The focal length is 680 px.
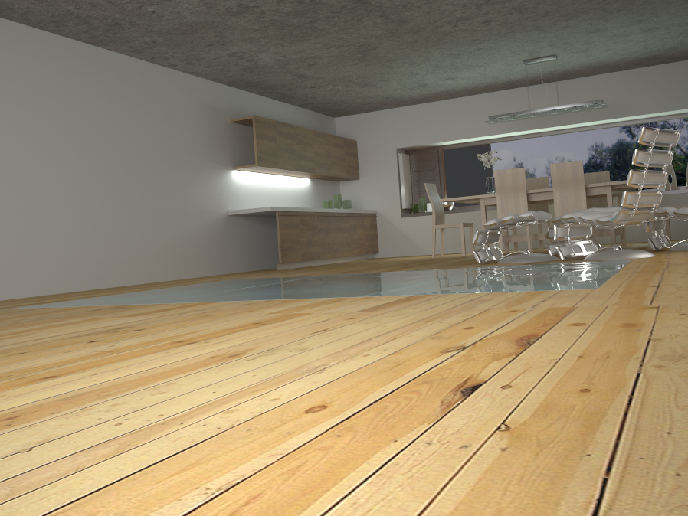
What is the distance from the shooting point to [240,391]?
129 cm

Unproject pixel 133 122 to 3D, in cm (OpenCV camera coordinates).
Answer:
(-225, -145, 725)

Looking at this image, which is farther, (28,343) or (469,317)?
(28,343)

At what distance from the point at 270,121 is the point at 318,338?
291 inches

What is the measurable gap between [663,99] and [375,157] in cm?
442

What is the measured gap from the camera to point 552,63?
885 centimetres

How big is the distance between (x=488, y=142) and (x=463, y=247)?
2.72 m

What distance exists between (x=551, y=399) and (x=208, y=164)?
7.71m

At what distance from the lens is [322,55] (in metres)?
7.72

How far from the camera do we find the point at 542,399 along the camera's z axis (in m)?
1.06

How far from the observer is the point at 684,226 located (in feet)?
30.5

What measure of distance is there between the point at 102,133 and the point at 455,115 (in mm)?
5748

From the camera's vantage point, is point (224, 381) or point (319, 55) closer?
point (224, 381)

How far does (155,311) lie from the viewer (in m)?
3.40

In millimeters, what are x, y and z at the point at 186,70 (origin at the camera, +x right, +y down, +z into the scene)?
(-1861, -2214, 7968)

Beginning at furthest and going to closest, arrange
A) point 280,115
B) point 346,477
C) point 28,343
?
1. point 280,115
2. point 28,343
3. point 346,477

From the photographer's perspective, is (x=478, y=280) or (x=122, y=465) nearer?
(x=122, y=465)

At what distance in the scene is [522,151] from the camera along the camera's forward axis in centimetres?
1063

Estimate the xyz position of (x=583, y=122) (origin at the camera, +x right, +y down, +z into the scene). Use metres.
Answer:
(3.49, -1.97, 9.80)

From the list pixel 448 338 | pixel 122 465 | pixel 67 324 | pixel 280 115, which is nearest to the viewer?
pixel 122 465

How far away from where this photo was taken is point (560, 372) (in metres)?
1.25

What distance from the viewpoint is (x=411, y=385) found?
1235 mm

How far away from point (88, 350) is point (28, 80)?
193 inches
